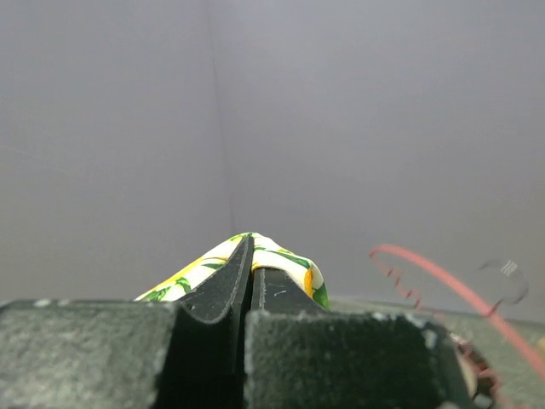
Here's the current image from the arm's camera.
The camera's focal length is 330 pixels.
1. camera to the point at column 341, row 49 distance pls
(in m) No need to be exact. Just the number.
0.62
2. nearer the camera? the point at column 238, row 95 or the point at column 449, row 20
point at column 449, row 20
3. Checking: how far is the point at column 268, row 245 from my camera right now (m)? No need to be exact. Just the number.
0.13
